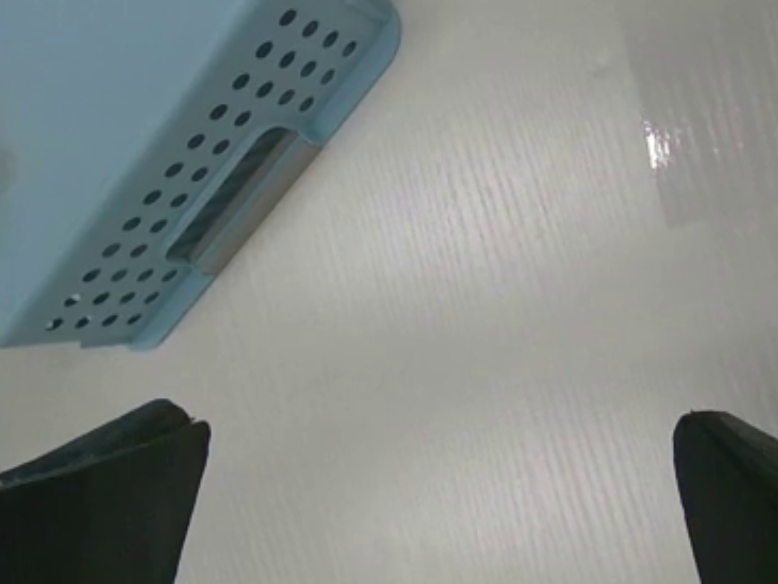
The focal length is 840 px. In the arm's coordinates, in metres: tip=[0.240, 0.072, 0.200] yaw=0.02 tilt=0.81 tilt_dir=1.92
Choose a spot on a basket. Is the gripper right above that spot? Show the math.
Basket: pixel (77, 43)
Where the gripper would land: (602, 314)
Error right in the picture ≈ -0.181 m
Error up in the picture ≈ 0.102 m
Picture right, in the arm's axes = (cos(yaw), sin(yaw)) = (cos(0.02), sin(0.02)) = (1.000, 0.020)
Picture up, in the arm's axes = (-sin(yaw), cos(yaw)) = (-0.020, 1.000)
Move = error right × picture right + error up × picture up = -0.181 × (1.000, 0.020) + 0.102 × (-0.020, 1.000) = (-0.183, 0.098) m
Target = tip + move = (0.240, 0.072) + (-0.183, 0.098) = (0.057, 0.170) m
Length of the move = √((-0.183)² + 0.098²) = 0.208 m
Lined up (within 0.02 m)? 0.208 ≥ 0.02, so no
